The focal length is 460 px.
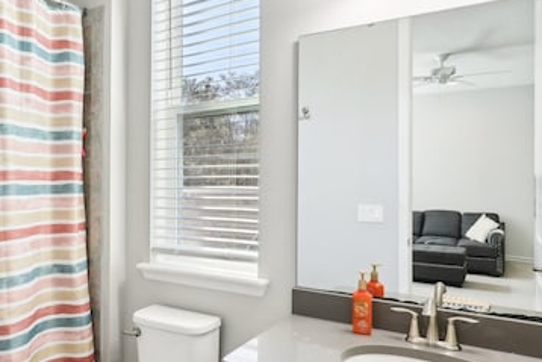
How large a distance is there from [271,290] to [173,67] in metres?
1.08

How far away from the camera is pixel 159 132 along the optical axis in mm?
2082

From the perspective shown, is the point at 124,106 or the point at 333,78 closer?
the point at 333,78

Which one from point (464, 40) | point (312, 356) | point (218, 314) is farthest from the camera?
point (218, 314)

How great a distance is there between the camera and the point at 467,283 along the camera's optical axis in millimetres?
1557

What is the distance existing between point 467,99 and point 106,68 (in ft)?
4.86

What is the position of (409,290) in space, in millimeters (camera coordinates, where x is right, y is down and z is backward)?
(448, 364, -1619)

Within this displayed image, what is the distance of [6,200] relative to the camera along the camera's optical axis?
1648 millimetres

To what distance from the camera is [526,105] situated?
1483mm

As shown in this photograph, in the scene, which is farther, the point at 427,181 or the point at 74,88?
the point at 74,88

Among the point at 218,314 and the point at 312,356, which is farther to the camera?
the point at 218,314

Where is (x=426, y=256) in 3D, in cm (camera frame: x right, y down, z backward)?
(49, 25, -160)

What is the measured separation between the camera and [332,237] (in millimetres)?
1709

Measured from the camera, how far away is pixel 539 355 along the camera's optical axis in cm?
141

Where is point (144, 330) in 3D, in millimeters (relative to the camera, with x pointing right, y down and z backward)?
(-532, 628, -1844)

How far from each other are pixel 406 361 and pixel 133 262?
1.26 metres

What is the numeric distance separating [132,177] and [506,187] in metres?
1.49

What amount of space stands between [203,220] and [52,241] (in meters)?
0.67

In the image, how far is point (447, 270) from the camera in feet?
5.20

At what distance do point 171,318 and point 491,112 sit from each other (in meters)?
1.35

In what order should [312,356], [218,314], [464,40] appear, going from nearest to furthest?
[312,356], [464,40], [218,314]

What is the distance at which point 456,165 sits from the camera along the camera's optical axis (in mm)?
1554

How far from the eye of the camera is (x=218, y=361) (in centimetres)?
188
